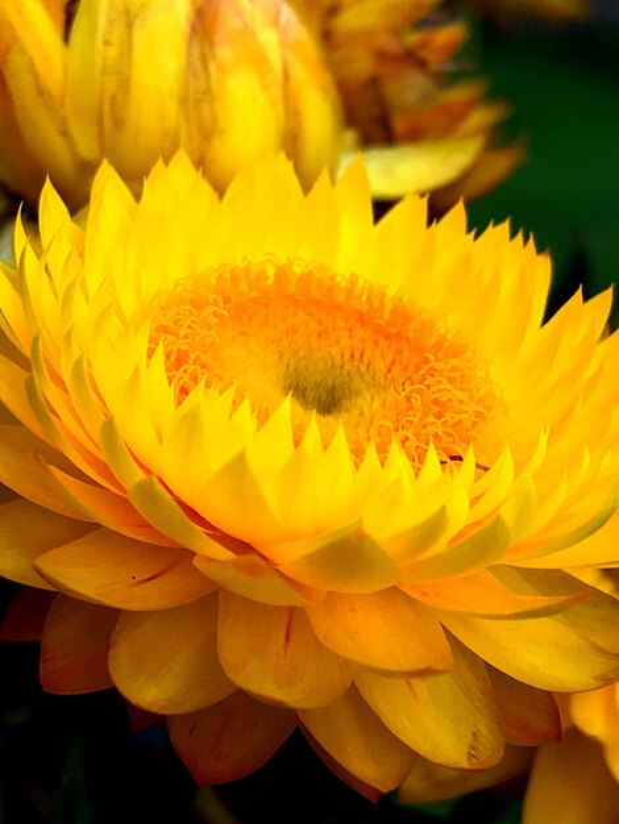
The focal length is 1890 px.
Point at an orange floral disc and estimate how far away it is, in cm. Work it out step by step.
Pixel: (325, 357)
Edges: (154, 304), (497, 407)
Size in the image = √((497 - 154)² + (407 - 304)²) = 358 px
Physical size ≈ 2.6 cm
Depth = focal length × physical size / size in the image = 1890 × 2.6 / 358 = 13.7 cm
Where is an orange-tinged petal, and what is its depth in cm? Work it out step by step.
Pixel: (123, 571)
Edges: (37, 560), (214, 585)
Size in the image = √((214 - 37)² + (585 - 560)²) = 179 px
Physical size ≈ 1.1 cm
Depth = focal length × physical size / size in the image = 1890 × 1.1 / 179 = 11.6 cm
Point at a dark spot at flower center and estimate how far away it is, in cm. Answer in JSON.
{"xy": [324, 386], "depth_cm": 13.5}
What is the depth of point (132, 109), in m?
0.135
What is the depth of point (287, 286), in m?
0.139
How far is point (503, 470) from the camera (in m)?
0.121
